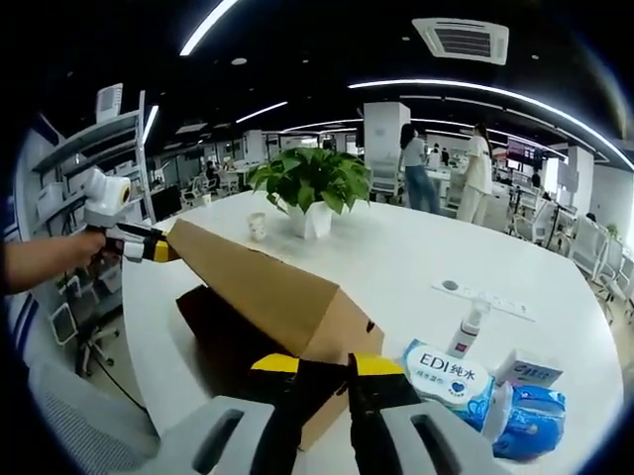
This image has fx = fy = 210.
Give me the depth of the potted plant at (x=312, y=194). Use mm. ~530 millimetres
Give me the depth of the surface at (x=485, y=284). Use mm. ~419 millimetres
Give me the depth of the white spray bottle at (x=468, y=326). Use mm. ~214 millimetres
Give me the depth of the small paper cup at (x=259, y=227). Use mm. ~691 millimetres
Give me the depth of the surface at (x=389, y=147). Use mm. ~4794 millimetres
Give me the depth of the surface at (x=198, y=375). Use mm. ~244 millimetres
